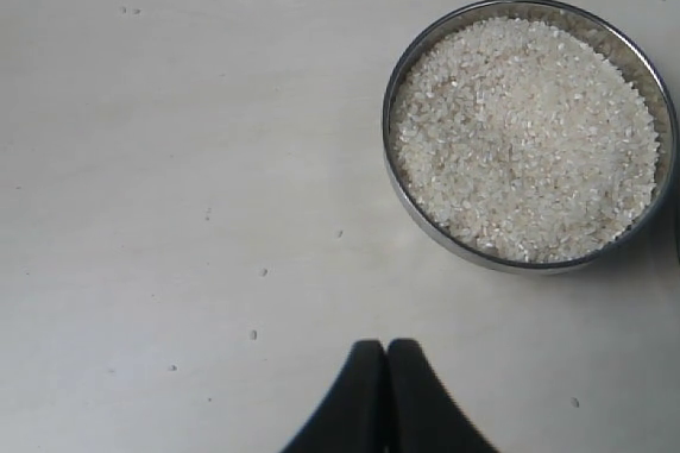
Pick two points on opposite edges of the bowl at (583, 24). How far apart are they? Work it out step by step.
True size ≈ 13.8 cm
Edge pixels: (383, 135), (678, 135)
Size in the image = 678 - 383 = 295 px
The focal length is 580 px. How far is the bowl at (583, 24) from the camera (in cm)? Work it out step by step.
Distance from the camera = focal length * true size / size in the image = 580 * 13.8 / 295 = 27.1 cm
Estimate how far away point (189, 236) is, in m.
0.324
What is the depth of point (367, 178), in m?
0.336
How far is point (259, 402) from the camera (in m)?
0.298
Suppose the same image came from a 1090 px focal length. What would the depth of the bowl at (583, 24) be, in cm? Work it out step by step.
Distance from the camera = focal length * true size / size in the image = 1090 * 13.8 / 295 = 51.0 cm
